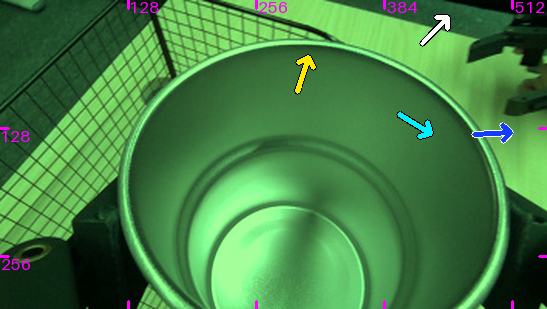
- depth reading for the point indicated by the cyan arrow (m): 0.08
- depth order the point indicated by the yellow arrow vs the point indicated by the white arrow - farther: point indicated by the white arrow
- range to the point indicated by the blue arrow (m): 0.40
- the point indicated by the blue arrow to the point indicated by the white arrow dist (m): 1.44
